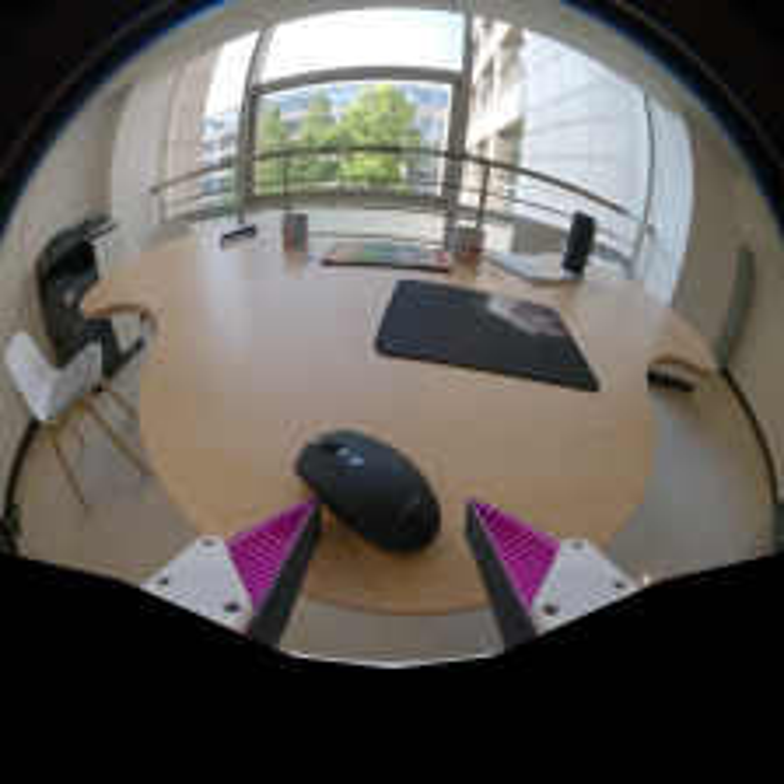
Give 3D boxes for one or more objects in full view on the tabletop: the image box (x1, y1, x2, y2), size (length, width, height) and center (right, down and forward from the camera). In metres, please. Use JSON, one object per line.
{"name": "black computer mouse", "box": [294, 430, 441, 553], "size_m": [0.104, 0.053, 0.036], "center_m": [-0.015, 0.065, 0.194]}

